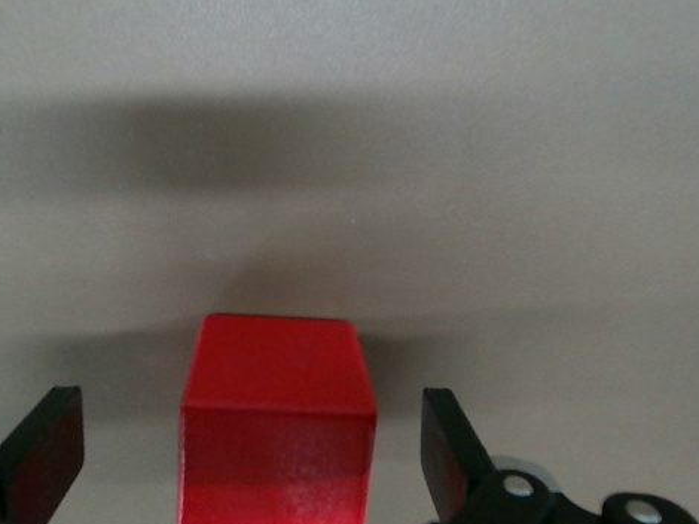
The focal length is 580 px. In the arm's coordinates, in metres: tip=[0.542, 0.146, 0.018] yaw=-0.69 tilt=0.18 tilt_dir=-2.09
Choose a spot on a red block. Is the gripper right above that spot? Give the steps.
Red block: pixel (277, 411)
Spot straight below the gripper: (254, 401)
Error right in the picture ≈ 0.007 m
Error up in the picture ≈ 0.011 m
Picture right, in the arm's axes = (cos(yaw), sin(yaw)) = (cos(-0.69), sin(-0.69)) = (0.771, -0.637)
Picture up, in the arm's axes = (-sin(yaw), cos(yaw)) = (0.637, 0.771)
Move = error right × picture right + error up × picture up = 0.007 × (0.771, -0.637) + 0.011 × (0.637, 0.771) = (0.012, 0.004) m
Target = tip + move = (0.542, 0.146) + (0.012, 0.004) = (0.554, 0.150) m
Distance to move = √(0.012² + 0.004²) = 0.013 m
Lined up (within 0.02 m)? 0.013 < 0.02, so yes
